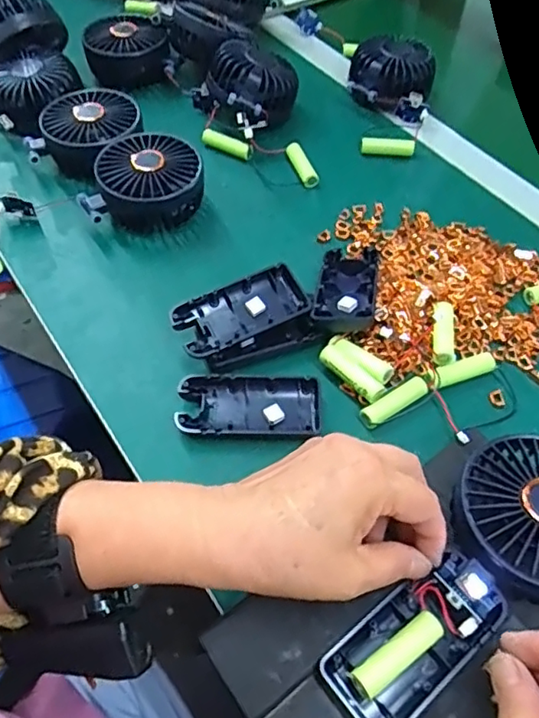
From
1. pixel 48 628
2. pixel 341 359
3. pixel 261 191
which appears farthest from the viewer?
pixel 261 191

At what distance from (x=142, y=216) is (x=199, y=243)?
5.3 centimetres

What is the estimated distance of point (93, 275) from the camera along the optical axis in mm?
453

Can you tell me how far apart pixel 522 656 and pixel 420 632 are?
0.158ft

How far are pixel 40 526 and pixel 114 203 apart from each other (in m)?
0.30

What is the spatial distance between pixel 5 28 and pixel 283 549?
549 mm

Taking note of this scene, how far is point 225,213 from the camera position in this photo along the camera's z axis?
50.7cm

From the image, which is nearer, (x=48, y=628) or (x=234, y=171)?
(x=48, y=628)

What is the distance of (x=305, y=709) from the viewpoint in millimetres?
279

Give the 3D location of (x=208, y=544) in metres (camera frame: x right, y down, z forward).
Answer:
(-0.027, 0.081, 0.252)

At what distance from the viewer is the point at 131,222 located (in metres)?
0.49

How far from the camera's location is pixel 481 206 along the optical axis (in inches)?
20.23

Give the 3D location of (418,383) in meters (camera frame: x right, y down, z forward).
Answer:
(0.103, 0.017, 0.398)

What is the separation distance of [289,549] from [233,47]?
487 millimetres

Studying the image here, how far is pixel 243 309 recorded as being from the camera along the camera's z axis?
416 mm

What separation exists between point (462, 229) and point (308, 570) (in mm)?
346

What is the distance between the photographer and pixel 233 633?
0.943 feet

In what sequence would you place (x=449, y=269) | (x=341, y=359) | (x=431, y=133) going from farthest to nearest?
(x=431, y=133)
(x=449, y=269)
(x=341, y=359)

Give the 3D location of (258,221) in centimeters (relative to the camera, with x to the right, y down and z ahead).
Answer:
(-0.9, -11.8, 49.4)

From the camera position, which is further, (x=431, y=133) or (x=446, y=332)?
(x=431, y=133)

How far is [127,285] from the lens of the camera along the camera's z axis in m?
0.45

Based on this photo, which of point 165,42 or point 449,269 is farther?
point 165,42

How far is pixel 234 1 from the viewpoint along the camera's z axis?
633 millimetres
